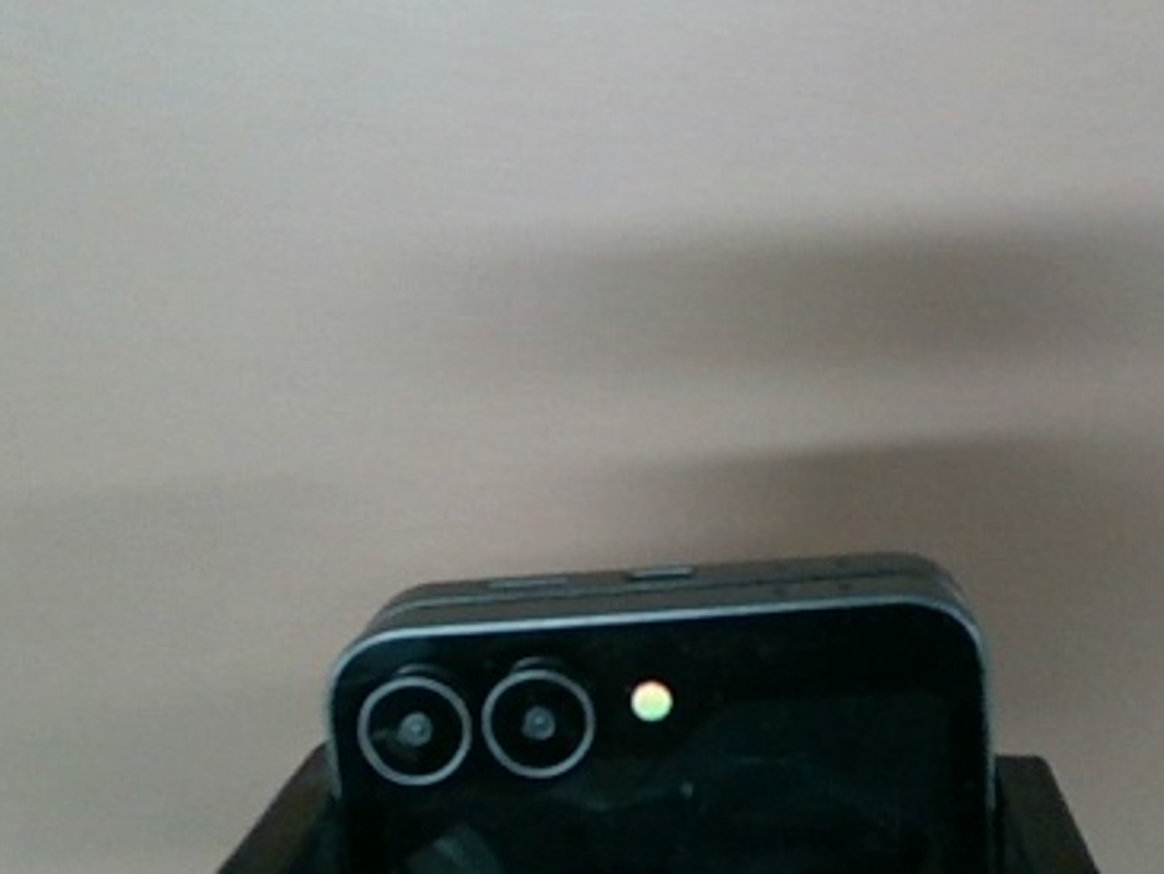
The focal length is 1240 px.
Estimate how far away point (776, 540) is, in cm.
28.0
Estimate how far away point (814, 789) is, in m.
0.13
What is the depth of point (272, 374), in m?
0.27
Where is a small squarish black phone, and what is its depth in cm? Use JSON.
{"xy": [668, 808], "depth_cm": 13.1}
